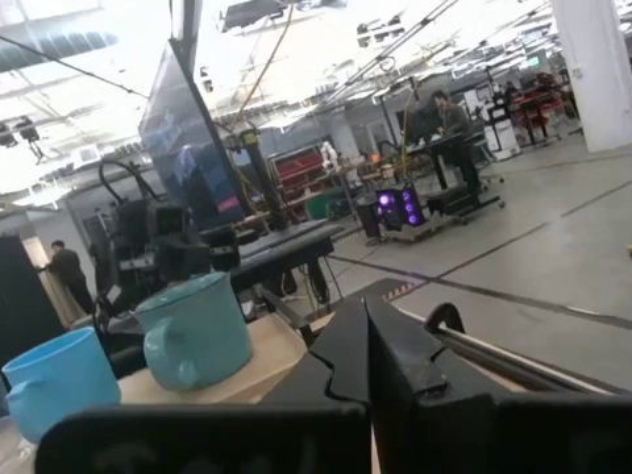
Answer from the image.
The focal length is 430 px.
will need to grip the handle at (x=163, y=340), how wide is it
Answer in a sentence.
My estimate is 4 cm.
Tell me the distance between the camera and the handle at (x=163, y=340). Tell me briefly.
Roughly 41 cm.
What would a ruler say the handle at (x=163, y=340) is, lengthwise? Tell me briefly.
Best guess, 7 cm.
Checking: how far is the blue mug at (x=61, y=377) from the handle at (x=163, y=340)? Tell me briefly.
10 cm or so.
